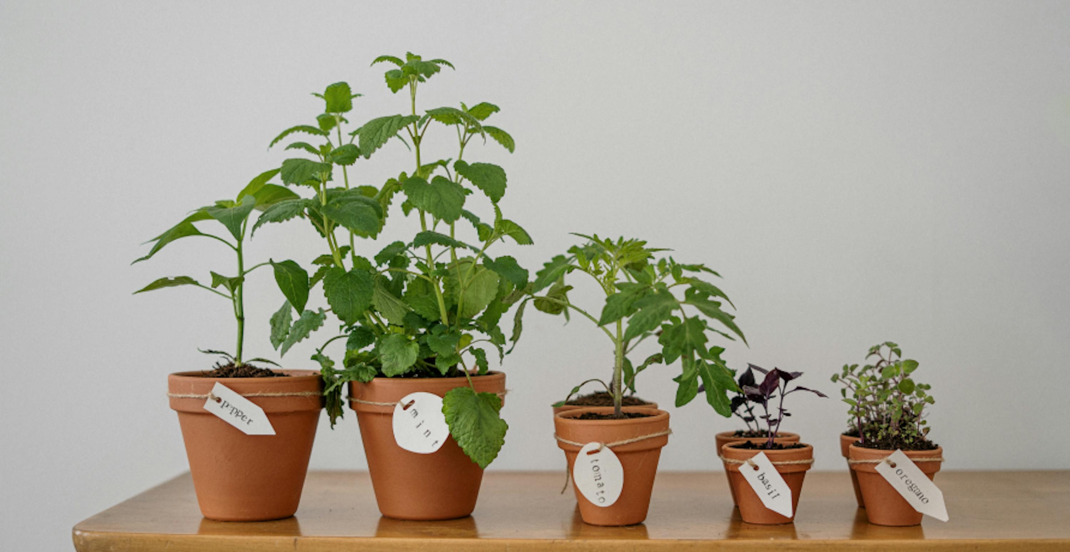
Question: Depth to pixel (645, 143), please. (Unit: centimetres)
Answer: About 123.8cm

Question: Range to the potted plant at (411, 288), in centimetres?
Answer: About 94.0cm

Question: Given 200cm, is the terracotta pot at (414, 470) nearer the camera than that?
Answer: Yes

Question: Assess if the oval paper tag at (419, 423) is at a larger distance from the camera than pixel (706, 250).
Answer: No

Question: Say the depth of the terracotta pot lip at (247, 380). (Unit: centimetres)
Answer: About 88.7cm

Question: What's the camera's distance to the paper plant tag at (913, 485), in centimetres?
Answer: About 88.7cm

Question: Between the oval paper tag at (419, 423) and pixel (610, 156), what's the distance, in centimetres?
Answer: About 45.9cm

